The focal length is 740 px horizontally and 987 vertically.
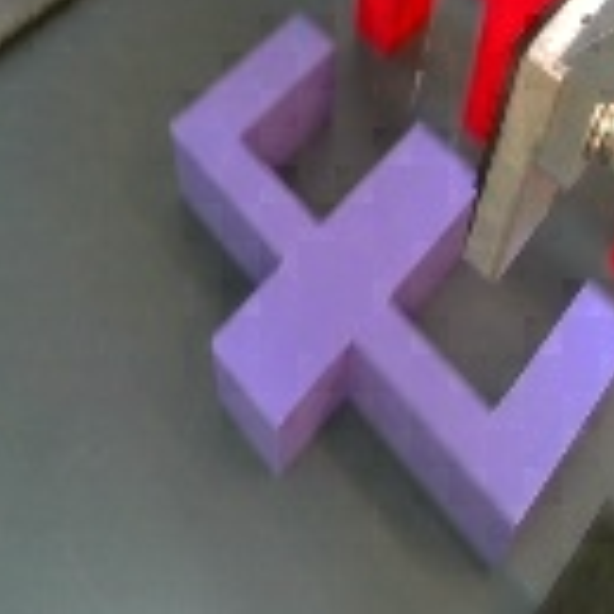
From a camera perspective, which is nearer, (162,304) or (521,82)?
(521,82)

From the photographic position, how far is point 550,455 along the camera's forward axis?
0.728 ft

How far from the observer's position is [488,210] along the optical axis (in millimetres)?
132

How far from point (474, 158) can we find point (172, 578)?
0.170m

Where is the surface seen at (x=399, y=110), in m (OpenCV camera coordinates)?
(0.039, -0.063, 0.315)

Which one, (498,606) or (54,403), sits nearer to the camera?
(498,606)

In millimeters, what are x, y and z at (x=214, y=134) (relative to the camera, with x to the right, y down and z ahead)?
(-34, -48, 268)

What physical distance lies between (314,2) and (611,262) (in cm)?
15.7

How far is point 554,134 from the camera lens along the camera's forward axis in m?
0.113

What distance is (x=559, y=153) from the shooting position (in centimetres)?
11.4

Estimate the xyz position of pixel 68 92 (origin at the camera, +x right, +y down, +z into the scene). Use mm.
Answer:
(-105, -71, 316)

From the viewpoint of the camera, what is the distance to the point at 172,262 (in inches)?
11.08

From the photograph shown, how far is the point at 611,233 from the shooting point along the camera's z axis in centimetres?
29.1

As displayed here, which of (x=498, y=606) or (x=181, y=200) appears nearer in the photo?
(x=498, y=606)

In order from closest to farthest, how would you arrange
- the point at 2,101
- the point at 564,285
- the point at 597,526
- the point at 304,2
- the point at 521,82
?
the point at 521,82 → the point at 597,526 → the point at 564,285 → the point at 2,101 → the point at 304,2

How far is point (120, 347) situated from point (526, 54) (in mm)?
191

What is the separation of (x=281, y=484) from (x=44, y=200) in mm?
130

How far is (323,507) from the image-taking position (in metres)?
0.245

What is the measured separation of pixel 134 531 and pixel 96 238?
90 millimetres

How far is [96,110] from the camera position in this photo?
1.021 ft

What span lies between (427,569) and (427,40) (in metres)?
0.180

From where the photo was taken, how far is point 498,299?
0.278 m

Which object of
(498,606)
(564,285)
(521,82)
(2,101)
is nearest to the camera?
(521,82)
